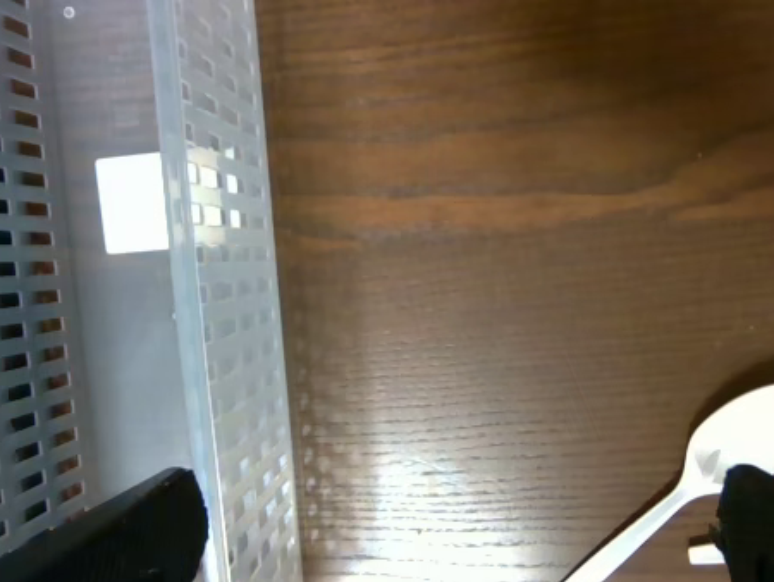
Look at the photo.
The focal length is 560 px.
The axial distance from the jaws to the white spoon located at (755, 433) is 5in.
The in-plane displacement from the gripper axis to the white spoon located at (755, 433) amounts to 5in to the right and 3in down.
